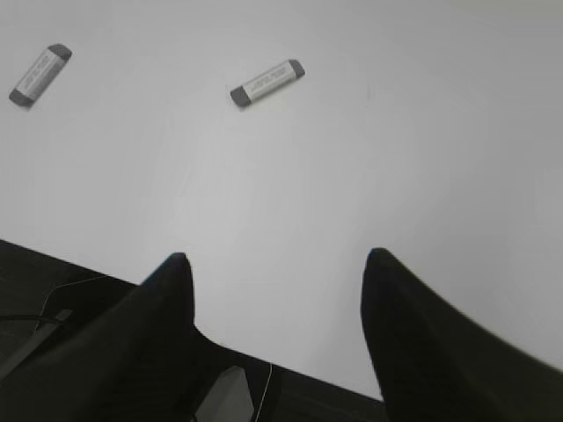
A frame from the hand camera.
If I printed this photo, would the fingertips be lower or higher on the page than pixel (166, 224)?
lower

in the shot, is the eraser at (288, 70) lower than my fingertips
no

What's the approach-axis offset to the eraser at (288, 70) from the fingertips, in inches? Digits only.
10.4

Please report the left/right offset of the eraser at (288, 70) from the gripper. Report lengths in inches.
right 0.5

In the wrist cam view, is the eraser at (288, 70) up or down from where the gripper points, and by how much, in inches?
up 0.8

